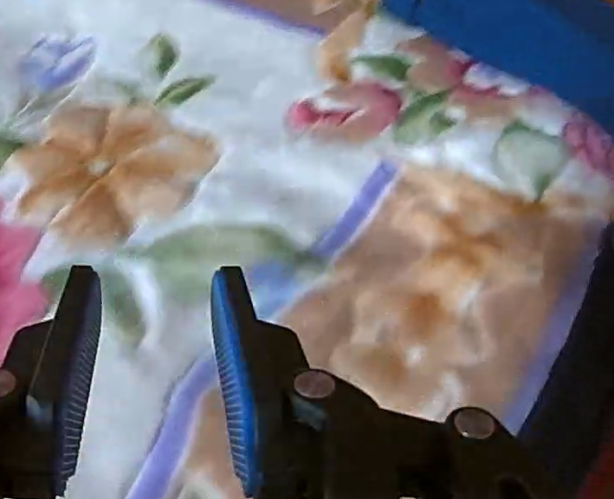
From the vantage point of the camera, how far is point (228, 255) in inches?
12.97

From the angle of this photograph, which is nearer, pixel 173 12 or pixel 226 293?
pixel 226 293

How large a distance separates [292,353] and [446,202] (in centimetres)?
28.3

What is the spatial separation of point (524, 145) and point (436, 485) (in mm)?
355

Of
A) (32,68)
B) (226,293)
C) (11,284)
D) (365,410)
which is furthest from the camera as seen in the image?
(32,68)

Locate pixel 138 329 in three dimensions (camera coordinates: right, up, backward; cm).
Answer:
(-9.5, -4.8, -30.0)

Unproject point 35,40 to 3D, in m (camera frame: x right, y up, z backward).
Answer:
(-0.278, 0.215, -0.473)

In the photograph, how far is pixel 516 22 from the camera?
40.5 centimetres

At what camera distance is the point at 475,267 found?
0.33 meters

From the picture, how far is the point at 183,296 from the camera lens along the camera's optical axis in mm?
314

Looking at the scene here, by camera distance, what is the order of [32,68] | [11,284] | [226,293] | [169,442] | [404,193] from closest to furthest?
[226,293]
[169,442]
[11,284]
[404,193]
[32,68]

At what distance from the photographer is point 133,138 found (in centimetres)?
40.1

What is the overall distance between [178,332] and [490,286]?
7.39 inches

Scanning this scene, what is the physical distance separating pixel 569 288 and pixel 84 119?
393 millimetres

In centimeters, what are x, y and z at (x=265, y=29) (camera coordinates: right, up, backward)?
(-3.5, 21.2, -48.8)

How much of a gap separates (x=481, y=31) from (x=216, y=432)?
37.9 cm

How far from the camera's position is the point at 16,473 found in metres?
0.07

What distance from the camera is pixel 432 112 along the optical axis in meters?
0.41

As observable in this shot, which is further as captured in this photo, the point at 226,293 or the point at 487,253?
the point at 487,253

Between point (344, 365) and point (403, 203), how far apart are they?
4.98 inches

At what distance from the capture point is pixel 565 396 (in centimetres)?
26.7

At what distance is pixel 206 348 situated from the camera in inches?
11.73

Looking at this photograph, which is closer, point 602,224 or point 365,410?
point 365,410
